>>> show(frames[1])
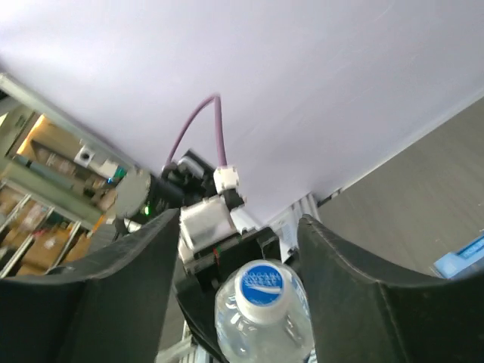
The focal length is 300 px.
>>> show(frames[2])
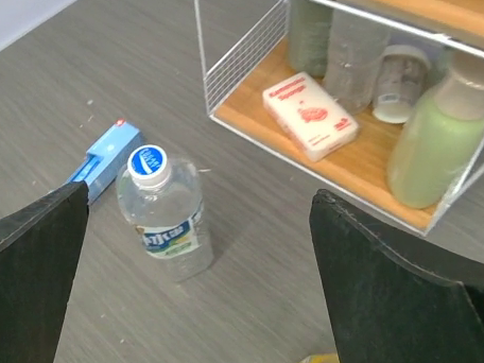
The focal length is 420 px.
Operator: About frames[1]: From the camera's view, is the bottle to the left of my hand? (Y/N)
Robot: N
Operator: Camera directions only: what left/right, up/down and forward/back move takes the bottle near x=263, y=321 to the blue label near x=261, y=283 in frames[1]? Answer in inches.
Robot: left: 0.0 inches / up: 0.8 inches / forward: 0.1 inches
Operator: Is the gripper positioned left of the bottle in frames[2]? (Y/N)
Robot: N
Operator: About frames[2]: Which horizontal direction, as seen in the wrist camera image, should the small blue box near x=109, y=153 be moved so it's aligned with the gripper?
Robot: right
